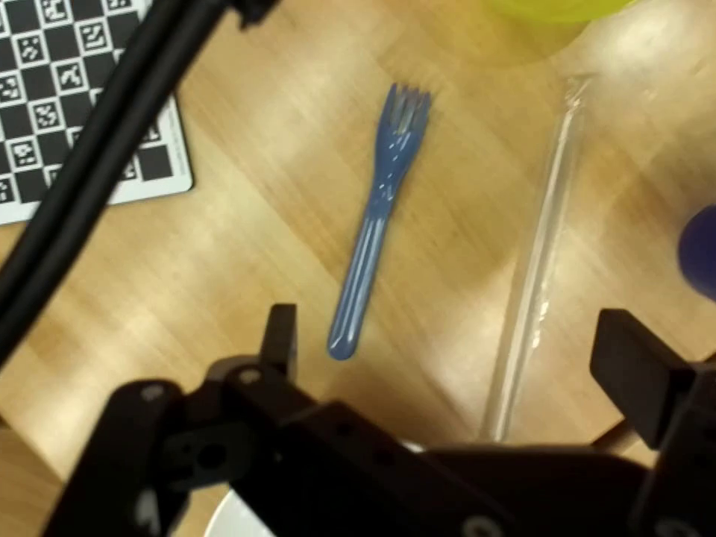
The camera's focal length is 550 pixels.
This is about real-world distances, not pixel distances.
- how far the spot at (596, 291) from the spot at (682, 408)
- 25.9 centimetres.
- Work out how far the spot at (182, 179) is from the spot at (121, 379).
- 14.0 centimetres.
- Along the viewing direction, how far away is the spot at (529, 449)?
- 9.8 centimetres.
